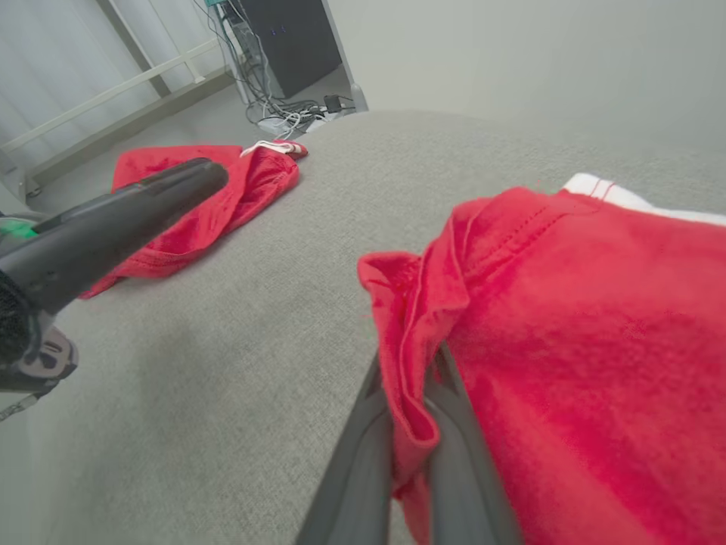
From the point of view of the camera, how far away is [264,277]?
277 millimetres

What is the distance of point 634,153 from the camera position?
0.261m

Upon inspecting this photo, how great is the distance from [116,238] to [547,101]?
688mm

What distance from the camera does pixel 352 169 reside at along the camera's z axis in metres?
0.367

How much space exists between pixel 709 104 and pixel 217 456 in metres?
0.669

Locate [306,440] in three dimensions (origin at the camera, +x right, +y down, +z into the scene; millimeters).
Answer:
(-26, 78, 171)

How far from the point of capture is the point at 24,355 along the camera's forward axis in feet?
0.568

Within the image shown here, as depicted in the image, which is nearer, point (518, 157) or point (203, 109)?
point (518, 157)

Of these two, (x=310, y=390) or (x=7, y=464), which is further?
(x=7, y=464)

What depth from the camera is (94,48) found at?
249.4 cm

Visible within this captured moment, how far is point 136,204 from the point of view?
189 millimetres

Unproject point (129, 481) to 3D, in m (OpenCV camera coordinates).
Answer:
(-0.125, 0.112, 0.202)

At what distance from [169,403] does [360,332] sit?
0.122 m

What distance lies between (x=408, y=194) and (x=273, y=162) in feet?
0.523

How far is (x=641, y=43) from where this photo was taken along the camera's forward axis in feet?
1.568

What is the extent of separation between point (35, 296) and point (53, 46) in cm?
306.6

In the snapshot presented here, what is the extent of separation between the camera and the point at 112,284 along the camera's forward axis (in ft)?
1.203

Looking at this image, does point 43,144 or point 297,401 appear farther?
point 43,144

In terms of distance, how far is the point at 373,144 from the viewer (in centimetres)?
40.5

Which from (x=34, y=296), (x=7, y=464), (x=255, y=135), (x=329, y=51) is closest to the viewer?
(x=34, y=296)

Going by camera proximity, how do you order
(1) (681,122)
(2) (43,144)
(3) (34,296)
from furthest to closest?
(2) (43,144), (1) (681,122), (3) (34,296)

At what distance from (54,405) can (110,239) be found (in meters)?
0.185

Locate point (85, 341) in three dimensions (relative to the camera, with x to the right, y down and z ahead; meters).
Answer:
(-0.226, 0.057, 0.322)
